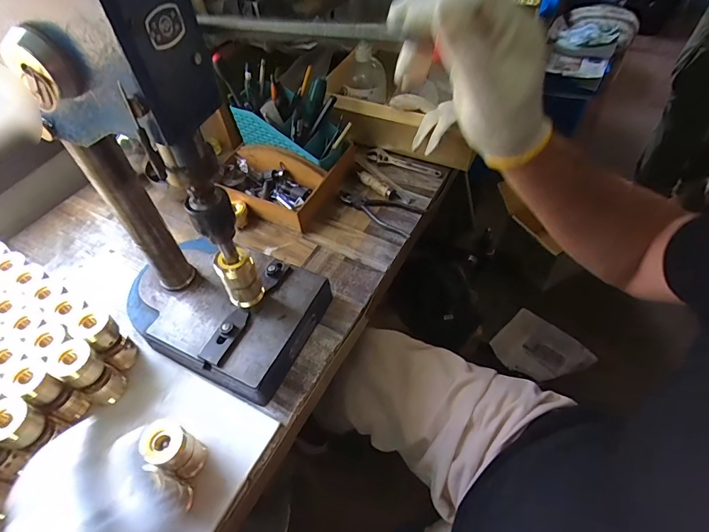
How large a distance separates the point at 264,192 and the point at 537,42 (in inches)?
20.07

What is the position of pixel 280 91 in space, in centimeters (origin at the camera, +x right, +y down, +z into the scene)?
(-12.8, -30.3, 69.4)

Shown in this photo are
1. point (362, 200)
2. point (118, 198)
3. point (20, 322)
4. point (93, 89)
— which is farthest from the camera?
point (362, 200)

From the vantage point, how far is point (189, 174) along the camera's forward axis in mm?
339

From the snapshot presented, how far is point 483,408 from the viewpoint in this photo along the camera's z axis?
0.584m

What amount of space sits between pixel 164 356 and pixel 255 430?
16.4 cm

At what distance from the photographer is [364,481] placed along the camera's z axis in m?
1.030

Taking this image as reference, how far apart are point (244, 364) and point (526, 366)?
102.3 centimetres

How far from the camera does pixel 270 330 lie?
0.499 meters

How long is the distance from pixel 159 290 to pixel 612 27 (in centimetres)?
227.9

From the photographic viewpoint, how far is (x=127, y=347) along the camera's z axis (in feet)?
1.668

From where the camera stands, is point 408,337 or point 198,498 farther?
point 408,337

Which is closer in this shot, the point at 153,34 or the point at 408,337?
the point at 153,34

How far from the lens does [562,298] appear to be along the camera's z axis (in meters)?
1.325

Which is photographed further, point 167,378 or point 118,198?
point 167,378

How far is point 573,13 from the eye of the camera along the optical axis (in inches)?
82.28

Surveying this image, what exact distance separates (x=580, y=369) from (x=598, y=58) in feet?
4.657

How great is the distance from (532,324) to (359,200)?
2.924 ft

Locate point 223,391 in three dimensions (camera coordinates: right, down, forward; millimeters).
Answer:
(-161, 155, 491)

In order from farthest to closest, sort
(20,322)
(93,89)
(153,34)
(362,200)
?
(362,200)
(20,322)
(93,89)
(153,34)

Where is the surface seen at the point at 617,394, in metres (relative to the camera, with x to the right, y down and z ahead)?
(0.751, 0.368, 1.144)

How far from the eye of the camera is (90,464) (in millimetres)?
288

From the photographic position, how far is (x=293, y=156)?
672mm
